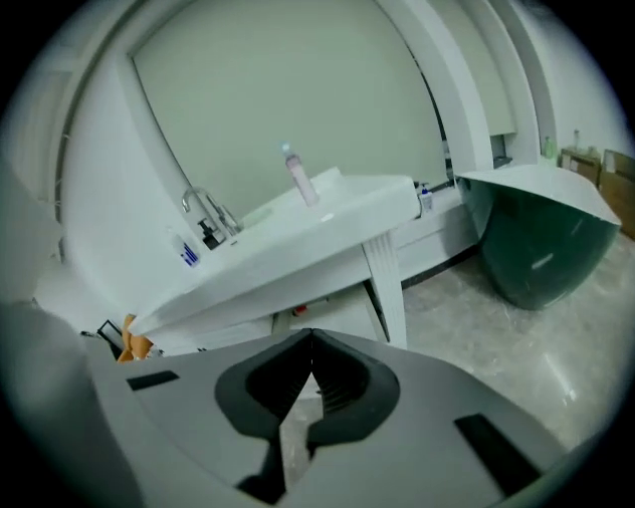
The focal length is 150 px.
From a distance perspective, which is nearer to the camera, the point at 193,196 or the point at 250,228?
the point at 250,228

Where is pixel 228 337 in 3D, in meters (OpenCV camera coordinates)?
(-0.246, 0.232, 0.353)

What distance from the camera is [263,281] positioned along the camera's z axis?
8.46 inches

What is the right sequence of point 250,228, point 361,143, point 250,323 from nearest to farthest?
point 250,323, point 250,228, point 361,143

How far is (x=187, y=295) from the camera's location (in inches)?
8.84

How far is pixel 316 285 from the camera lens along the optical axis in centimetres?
26.7

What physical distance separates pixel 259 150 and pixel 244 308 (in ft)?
2.56

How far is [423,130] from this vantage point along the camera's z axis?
65.0 centimetres

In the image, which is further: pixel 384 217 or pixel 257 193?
pixel 257 193

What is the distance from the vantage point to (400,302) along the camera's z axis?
306mm

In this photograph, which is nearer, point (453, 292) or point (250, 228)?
point (250, 228)

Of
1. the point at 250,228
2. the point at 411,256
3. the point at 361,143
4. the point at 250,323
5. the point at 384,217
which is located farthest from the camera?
the point at 411,256

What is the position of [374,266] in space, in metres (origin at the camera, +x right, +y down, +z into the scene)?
(0.097, 0.021, 0.251)

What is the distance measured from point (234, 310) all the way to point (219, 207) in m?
0.49

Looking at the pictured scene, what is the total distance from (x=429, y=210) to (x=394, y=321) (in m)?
0.71

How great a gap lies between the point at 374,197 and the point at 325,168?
70.4 cm

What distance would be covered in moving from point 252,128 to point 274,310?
86.5 cm

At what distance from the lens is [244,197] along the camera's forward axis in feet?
2.60

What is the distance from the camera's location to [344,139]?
679 mm

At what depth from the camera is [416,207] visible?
17.1 cm

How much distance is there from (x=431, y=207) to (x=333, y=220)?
0.84m

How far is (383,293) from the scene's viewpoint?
0.939 ft

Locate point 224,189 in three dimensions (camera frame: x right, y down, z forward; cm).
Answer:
(-53.4, -37.6, 75.7)
